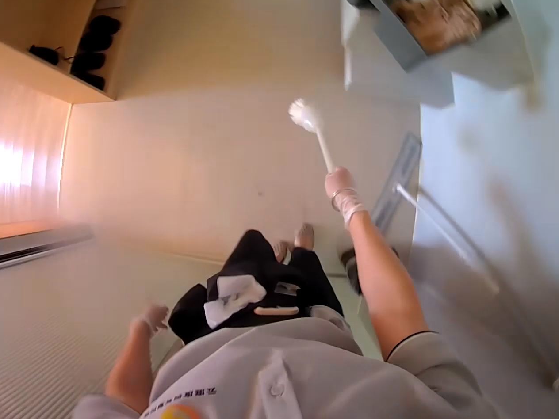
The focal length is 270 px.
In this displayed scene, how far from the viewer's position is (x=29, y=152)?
1.39 m

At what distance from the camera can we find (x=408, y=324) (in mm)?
337

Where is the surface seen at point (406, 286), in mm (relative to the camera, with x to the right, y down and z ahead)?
(197, 123, 380)

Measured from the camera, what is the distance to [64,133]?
1.35 meters

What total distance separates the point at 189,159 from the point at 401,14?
4.091 ft

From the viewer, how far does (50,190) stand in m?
1.39

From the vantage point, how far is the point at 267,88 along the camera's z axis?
1.41 meters

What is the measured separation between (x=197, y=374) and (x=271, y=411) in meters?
0.08

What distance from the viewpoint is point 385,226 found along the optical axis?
1.38 m

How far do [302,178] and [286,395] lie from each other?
129.5 cm

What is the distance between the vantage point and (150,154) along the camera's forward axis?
1.38 meters

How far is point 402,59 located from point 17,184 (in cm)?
252.2

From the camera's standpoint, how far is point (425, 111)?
1.26 meters

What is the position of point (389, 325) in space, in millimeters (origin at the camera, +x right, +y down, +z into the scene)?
(160, 172, 351)

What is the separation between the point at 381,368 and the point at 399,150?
135.9 centimetres

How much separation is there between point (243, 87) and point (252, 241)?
972 millimetres

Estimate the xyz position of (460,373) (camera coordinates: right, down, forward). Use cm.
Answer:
(20.3, 19.0, 21.3)

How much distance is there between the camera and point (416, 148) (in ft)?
4.47
